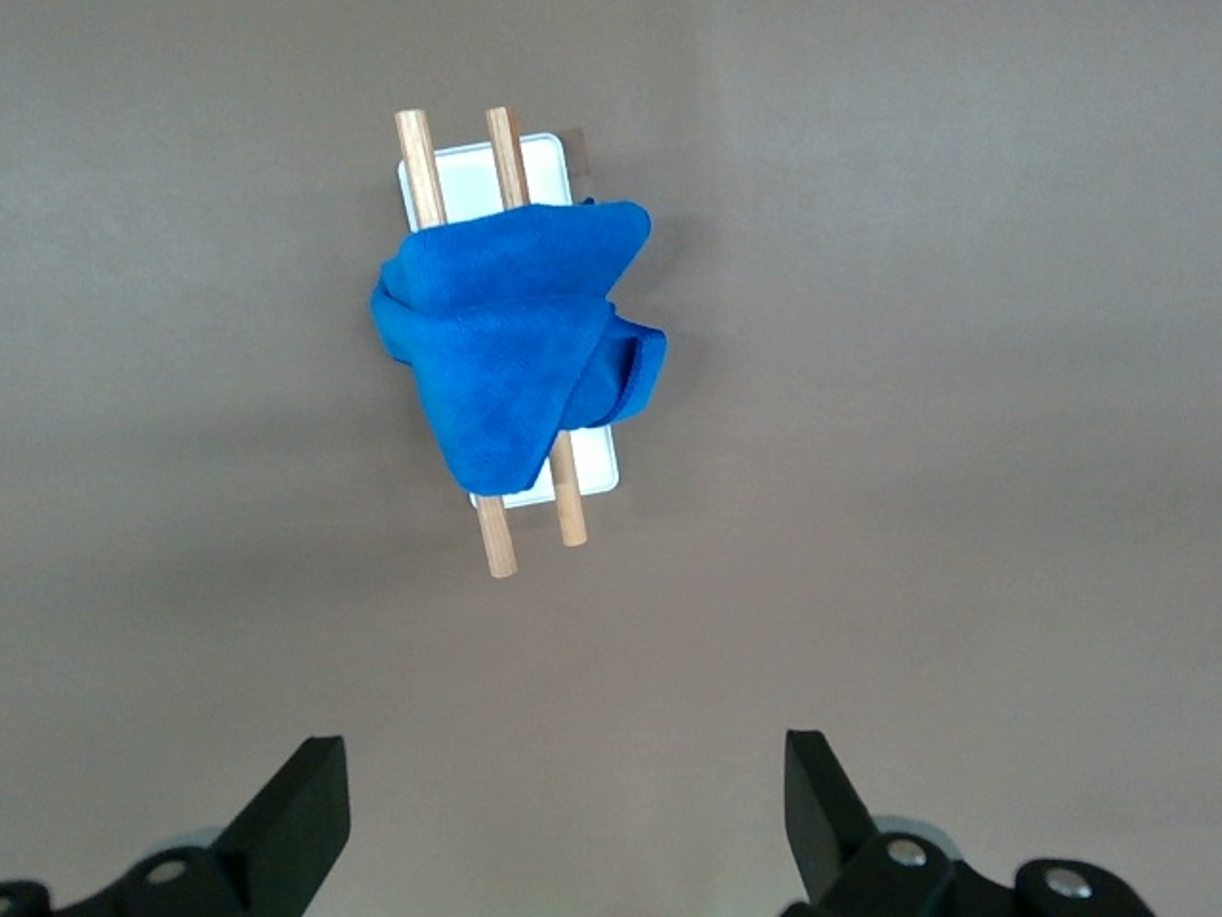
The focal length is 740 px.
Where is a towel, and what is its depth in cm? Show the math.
Location: (489, 304)
Edges: (498, 214), (551, 441)
Size in the image = √((551 − 498)² + (441 − 214)²) = 233 px
True size ≈ 11.6 cm
Distance = focal length × true size ÷ size in the image = 740 × 11.6 ÷ 233 = 36.8 cm
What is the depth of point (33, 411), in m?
0.495
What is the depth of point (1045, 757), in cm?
61.5
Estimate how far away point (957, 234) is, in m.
0.504
